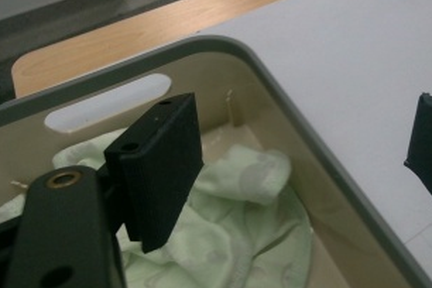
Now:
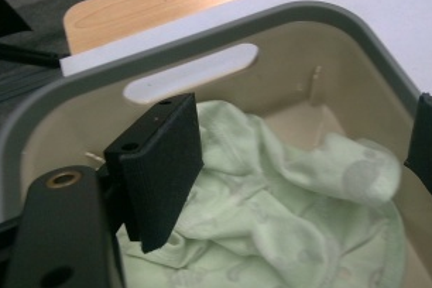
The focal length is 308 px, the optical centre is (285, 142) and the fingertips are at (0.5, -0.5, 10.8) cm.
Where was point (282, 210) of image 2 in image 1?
[195, 217]
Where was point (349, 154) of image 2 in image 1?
[245, 159]
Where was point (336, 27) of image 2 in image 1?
[235, 56]
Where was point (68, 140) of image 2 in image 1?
out of view
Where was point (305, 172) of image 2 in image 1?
[211, 180]
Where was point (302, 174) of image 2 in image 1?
[210, 182]
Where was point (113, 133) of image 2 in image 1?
[38, 161]
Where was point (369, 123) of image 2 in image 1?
[274, 135]
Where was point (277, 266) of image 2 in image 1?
[187, 268]
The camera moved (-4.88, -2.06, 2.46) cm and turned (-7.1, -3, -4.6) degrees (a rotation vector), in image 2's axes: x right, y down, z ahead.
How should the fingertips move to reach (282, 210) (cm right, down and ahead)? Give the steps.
Match in image 1: (195, 217)
Lens distortion: small
With the camera's turn undone = (195, 217) rotated by (7.1, 3, 4.6) degrees = (210, 170)
Shift in x = 210 − 282 = -72 px
Pixels from centre = 210 − 285 = -75 px
Depth = (focal length × move right − pixels from centre × move ahead) ÷ shift = (308 × (-4.88) − (-75) × 2.46) ÷ (-72) = (-1503.04 − (-184.5)) ÷ (-72) = -1318.54 ÷ (-72) = 18.3 cm
Right of the camera = (x − centre x) × depth ÷ focal length = (282 − 285) × 18.3 ÷ 308 = -0.2 cm
Down from the camera = (y − centre y) × depth ÷ focal length = (210 − 142) × 18.3 ÷ 308 = 4.0 cm
From the fingertips = (right, down, depth) − fingertips = (-0.2, 4.0, 18.3) − (0.5, -0.5, 10.8) = (-0.7, 4.5, 7.5) cm
Between the fingers? no
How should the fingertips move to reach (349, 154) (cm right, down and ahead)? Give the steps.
Match in image 1: (245, 159)
Lens distortion: small
With the camera's turn undone = (245, 159) rotated by (7.1, 3, 4.6) degrees = (262, 118)
Shift in x = 262 − 349 = -87 px
Pixels from centre = 262 − 285 = -23 px
Depth = (focal length × move right − pixels from centre × move ahead) ÷ shift = (308 × (-4.88) − (-23) × 2.46) ÷ (-87) = (-1503.04 − (-56.58)) ÷ (-87) = -1446.46 ÷ (-87) = 16.6 cm
Right of the camera = (x − centre x) × depth ÷ focal length = (349 − 285) × 16.6 ÷ 308 = 3.4 cm
Down from the camera = (y − centre y) × depth ÷ focal length = (154 − 142) × 16.6 ÷ 308 = 0.6 cm
From the fingertips = (right, down, depth) − fingertips = (3.4, 0.6, 16.6) − (0.5, -0.5, 10.8) = (2.9, 1.1, 5.8) cm
Between the fingers? no
